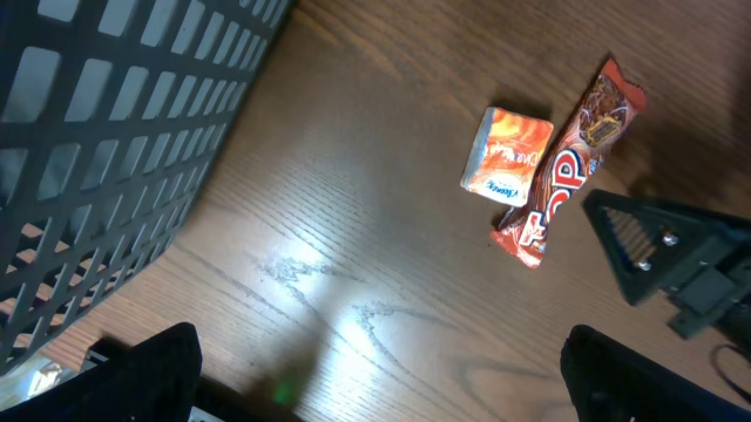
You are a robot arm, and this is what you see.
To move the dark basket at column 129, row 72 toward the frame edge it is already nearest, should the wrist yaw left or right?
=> Right
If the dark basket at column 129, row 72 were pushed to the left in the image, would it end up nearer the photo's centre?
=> No
